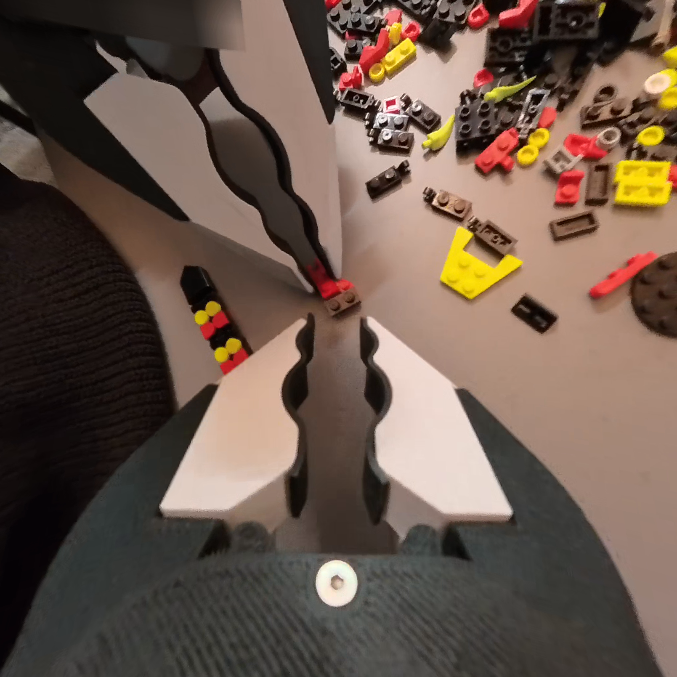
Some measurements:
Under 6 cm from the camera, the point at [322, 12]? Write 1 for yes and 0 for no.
0

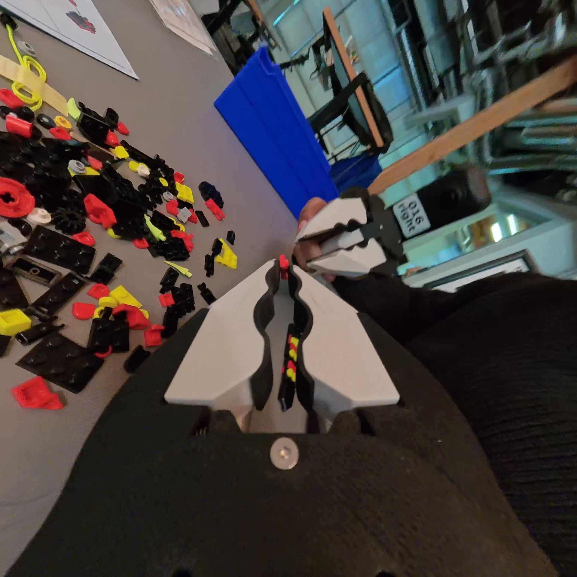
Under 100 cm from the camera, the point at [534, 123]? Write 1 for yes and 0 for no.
0

